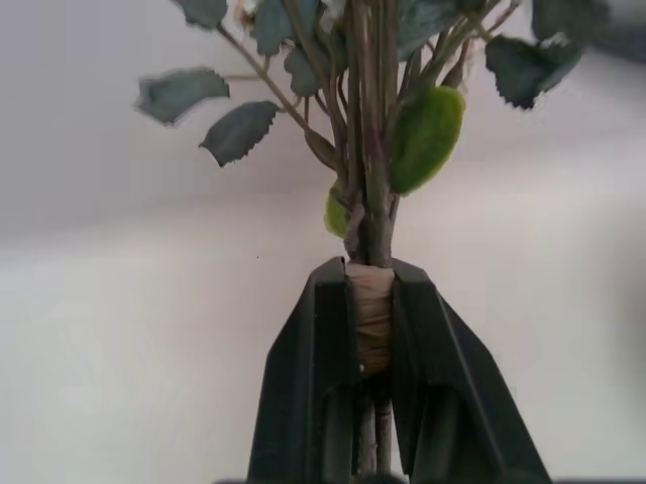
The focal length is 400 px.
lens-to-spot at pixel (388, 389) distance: 3.1 inches.
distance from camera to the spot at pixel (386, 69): 3.5 inches.
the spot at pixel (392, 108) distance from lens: 3.6 inches.
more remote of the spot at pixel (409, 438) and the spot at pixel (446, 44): The spot at pixel (446, 44).
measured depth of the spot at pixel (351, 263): 3.8 inches.
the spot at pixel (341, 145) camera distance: 4.0 inches.
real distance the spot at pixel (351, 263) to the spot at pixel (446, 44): 2.2 inches.
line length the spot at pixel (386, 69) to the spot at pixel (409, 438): 3.0 inches.
